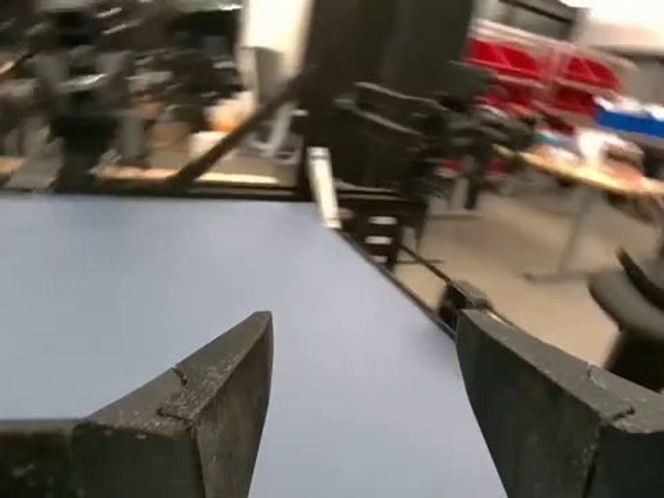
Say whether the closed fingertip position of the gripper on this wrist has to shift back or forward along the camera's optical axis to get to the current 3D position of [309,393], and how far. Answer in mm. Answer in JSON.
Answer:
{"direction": "forward", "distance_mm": 235}

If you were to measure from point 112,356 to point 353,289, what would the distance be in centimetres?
27.9

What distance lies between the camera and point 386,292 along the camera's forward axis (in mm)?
552

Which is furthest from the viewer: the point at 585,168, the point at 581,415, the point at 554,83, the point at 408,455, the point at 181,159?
the point at 554,83

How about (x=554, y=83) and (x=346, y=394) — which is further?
(x=554, y=83)

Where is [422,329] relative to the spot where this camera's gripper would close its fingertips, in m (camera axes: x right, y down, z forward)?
(0.089, 0.067, 0.374)

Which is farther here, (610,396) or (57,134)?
(57,134)

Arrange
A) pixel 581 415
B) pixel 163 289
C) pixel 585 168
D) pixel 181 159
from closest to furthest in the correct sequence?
pixel 581 415 → pixel 163 289 → pixel 181 159 → pixel 585 168

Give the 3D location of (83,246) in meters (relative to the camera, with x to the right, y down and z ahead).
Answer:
(-0.262, -0.002, 0.466)

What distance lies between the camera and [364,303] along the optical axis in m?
0.506

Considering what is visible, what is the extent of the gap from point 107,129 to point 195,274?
21.6 cm

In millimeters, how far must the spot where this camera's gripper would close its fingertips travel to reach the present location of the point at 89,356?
290

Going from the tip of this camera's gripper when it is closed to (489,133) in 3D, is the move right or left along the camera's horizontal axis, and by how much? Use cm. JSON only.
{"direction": "right", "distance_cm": 20.9}

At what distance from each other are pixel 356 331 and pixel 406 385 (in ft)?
0.267

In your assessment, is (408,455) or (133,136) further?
(133,136)

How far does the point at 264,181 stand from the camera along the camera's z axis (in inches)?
28.60

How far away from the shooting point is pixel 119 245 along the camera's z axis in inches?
19.08

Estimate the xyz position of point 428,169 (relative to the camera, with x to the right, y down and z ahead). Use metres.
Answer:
(0.151, -0.125, 0.709)

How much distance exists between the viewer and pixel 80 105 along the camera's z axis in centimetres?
49.9

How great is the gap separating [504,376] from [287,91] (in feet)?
2.205

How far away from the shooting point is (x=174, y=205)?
0.633 m

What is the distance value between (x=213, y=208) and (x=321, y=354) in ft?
1.171

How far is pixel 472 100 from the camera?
25.44 inches

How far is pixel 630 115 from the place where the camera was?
5.909ft

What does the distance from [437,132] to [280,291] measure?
34.9 centimetres

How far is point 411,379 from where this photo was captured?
15.55 inches

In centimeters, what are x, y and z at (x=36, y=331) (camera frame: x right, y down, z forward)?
(-22.5, 6.3, 33.5)
